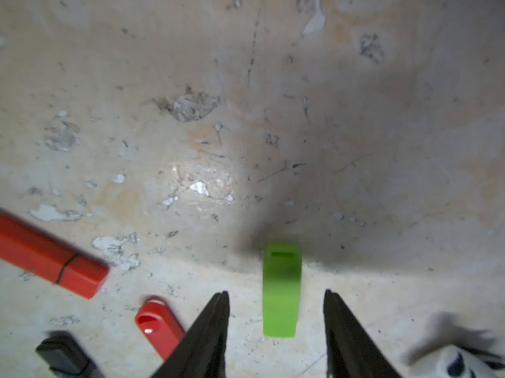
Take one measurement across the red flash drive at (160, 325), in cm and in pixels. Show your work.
Physical size ~ 2.0 cm
Opposite edges: (146, 337), (174, 316)
Size in pixels = sqrt((174 - 146)**2 + (337 - 316)**2) = 35 px
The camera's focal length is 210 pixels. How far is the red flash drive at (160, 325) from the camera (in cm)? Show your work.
Depth = focal length * physical size / size in pixels = 210 * 2.0 / 35 = 12.0 cm
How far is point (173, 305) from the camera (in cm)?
12.4
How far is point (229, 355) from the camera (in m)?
0.142
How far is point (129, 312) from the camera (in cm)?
12.8
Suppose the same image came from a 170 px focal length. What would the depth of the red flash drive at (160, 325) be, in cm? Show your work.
Depth = focal length * physical size / size in pixels = 170 * 2.0 / 35 = 9.7 cm
